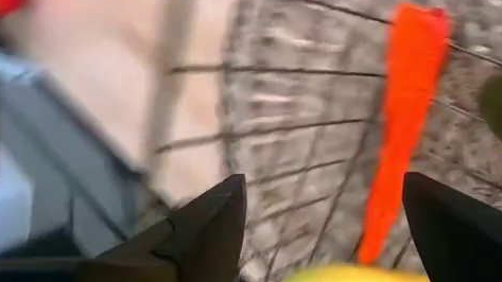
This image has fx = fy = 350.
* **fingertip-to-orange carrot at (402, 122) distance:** 95 mm
